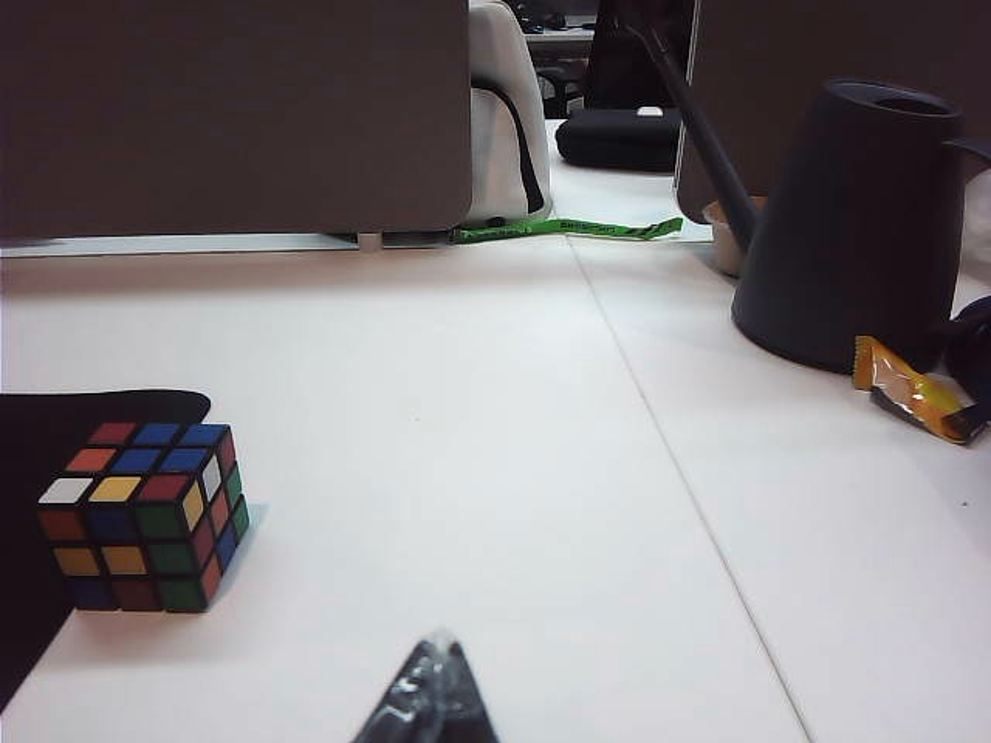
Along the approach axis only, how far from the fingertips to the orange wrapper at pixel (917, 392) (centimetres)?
30.9
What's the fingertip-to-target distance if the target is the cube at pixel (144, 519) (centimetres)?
22.1
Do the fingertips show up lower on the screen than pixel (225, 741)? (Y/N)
N.
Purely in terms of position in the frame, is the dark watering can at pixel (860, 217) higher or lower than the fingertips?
Higher.
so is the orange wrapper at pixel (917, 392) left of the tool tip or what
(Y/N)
N.
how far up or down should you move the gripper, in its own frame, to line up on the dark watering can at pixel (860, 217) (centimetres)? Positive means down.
7.0
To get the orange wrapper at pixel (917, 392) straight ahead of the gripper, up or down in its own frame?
down
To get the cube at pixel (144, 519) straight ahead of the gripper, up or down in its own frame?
down
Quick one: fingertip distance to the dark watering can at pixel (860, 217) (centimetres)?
44.3
